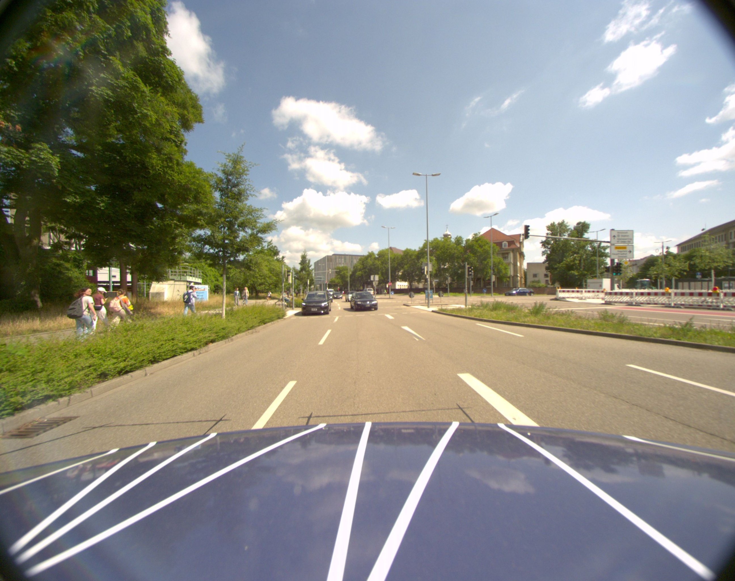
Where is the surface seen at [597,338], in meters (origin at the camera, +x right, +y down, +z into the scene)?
(6.48, 1.26, 7.33)

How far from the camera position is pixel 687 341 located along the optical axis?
648cm

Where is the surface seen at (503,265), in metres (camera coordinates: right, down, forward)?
(39.46, -8.10, 75.75)

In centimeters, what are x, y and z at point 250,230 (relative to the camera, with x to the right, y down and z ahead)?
(-470, -248, 1027)

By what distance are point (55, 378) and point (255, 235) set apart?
24.8 ft

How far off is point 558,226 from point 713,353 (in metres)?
92.3

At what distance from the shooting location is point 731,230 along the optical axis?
7620 cm

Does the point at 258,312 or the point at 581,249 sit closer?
the point at 258,312

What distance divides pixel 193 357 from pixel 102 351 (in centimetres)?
185

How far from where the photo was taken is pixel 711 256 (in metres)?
19.7

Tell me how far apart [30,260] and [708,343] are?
2661cm

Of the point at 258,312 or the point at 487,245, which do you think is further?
the point at 487,245

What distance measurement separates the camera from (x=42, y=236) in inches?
535

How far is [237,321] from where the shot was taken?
10.6 m

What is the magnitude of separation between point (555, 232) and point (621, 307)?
2944 inches

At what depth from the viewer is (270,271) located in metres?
44.4

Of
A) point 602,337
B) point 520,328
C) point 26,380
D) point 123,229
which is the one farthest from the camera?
point 123,229

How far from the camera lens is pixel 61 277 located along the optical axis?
17912mm

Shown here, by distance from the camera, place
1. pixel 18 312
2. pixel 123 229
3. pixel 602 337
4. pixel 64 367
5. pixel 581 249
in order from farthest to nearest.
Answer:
pixel 581 249, pixel 18 312, pixel 123 229, pixel 602 337, pixel 64 367

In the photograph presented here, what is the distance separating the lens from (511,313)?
13618 mm

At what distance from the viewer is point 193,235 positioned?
946cm

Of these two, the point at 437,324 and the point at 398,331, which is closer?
the point at 398,331

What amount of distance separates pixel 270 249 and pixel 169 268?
51.6m
